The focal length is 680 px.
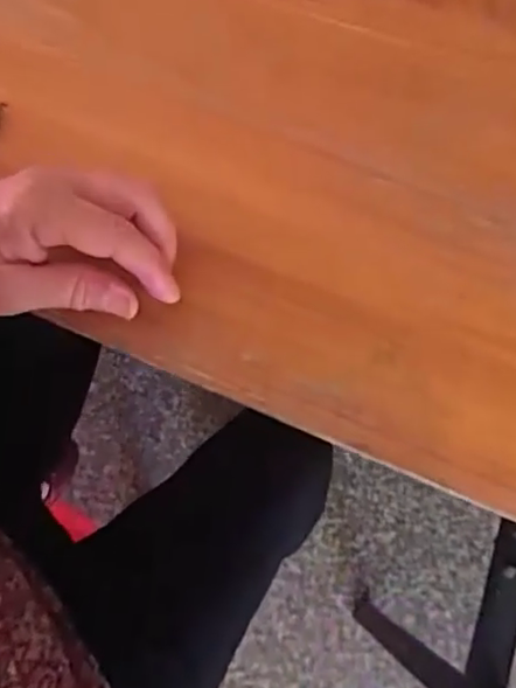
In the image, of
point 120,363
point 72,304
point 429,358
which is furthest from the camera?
point 120,363

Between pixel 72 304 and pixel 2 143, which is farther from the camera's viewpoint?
pixel 2 143

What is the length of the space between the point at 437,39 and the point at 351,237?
137 millimetres

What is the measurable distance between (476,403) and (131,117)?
23.8cm

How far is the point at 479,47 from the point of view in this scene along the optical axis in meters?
0.382

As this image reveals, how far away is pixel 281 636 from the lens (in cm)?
103.2

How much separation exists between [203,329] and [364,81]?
170 millimetres

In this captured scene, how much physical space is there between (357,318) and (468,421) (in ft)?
0.234

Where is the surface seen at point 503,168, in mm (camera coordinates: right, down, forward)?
(134, -98, 366)

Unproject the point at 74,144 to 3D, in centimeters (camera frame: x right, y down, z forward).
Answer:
(-10.4, -11.4, 36.7)

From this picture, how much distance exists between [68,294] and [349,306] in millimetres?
141

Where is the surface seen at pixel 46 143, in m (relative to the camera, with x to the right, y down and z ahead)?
(-0.120, -0.115, 0.366)

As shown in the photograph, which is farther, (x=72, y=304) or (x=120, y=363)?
(x=120, y=363)

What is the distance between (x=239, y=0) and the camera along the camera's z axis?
378 mm

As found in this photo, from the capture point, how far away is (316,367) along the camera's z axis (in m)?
0.352

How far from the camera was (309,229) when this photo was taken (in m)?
0.356

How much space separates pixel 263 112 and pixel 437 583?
861 millimetres

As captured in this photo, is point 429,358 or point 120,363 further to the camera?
point 120,363

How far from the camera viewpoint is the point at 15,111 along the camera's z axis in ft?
1.209

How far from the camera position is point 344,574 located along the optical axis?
105.5 cm

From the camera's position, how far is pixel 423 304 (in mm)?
354

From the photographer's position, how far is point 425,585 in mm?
1052

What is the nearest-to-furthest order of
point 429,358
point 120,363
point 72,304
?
point 72,304, point 429,358, point 120,363
